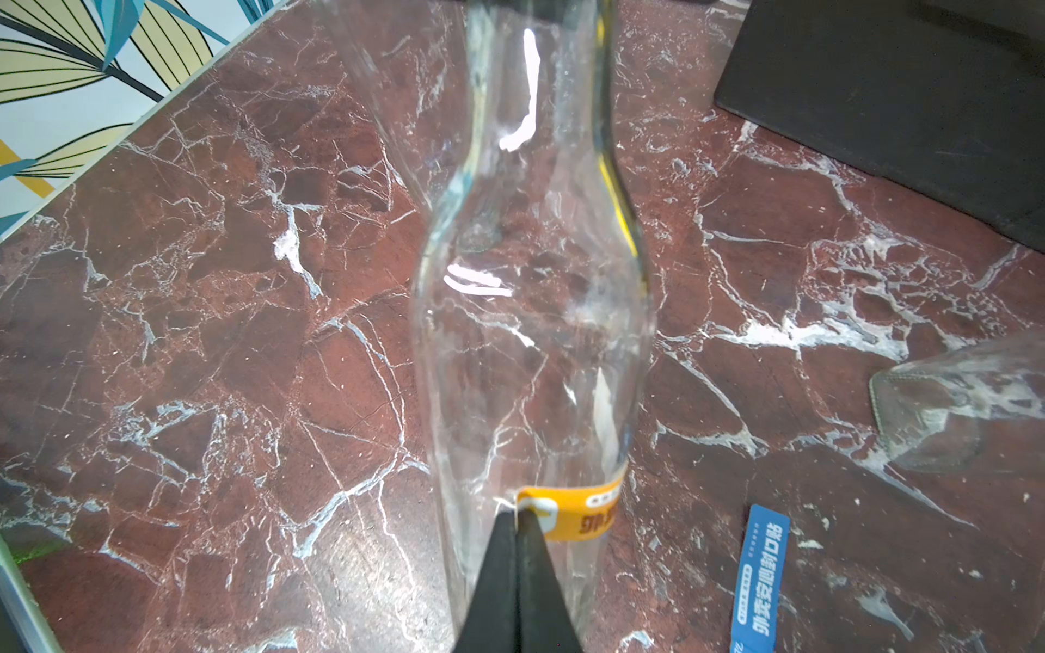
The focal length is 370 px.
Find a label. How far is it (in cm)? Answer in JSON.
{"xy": [760, 574], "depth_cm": 19.6}
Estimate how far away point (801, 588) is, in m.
0.194
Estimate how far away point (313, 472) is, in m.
0.235
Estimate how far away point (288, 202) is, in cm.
30.7
